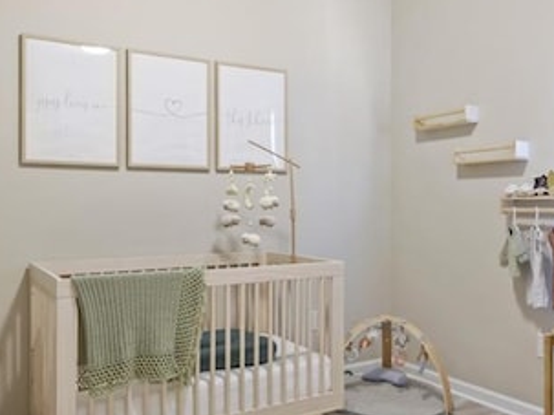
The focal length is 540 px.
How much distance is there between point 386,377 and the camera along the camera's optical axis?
3139mm

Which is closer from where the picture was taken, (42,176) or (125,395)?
(125,395)

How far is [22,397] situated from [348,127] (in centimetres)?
231

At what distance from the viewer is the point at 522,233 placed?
2.73 metres

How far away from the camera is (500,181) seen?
289 centimetres

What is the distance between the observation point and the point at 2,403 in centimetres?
233

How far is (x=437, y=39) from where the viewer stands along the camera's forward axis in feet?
10.7

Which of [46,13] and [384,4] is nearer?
[46,13]

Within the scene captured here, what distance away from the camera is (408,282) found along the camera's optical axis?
3409 millimetres

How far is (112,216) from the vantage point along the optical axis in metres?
2.58

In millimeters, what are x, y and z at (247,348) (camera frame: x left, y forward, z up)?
(127, 2271, -596)

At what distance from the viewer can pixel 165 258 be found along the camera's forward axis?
2.68m

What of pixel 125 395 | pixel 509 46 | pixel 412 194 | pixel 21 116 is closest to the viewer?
pixel 125 395

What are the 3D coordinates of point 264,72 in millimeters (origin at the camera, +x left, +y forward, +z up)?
(76, 3024, 752)

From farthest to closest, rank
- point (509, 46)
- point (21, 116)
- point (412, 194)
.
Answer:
point (412, 194) → point (509, 46) → point (21, 116)

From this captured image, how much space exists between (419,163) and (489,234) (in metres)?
0.65

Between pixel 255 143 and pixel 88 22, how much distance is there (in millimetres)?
1032

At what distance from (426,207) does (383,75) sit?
35.8 inches

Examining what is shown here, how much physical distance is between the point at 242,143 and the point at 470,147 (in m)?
1.27

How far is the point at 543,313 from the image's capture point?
2.68m

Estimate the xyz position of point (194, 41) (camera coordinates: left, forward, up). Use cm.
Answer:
(43, 282, 86)

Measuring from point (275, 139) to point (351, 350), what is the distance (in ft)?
4.47

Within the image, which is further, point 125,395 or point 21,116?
point 21,116
